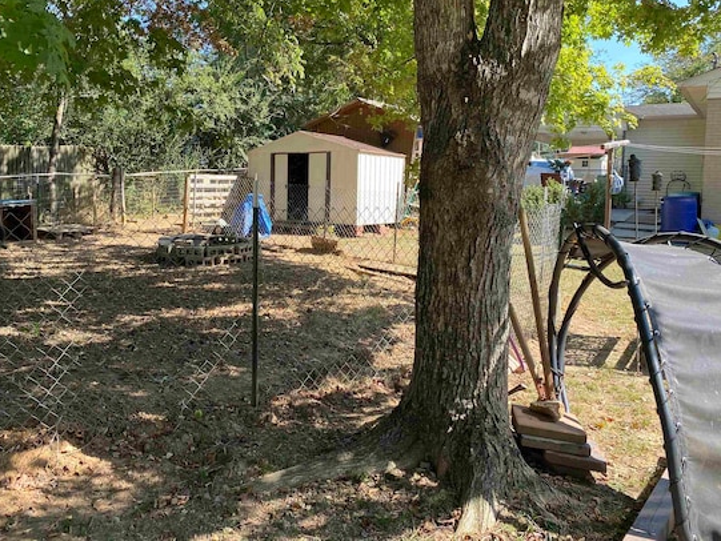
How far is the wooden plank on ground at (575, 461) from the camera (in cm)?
346.5
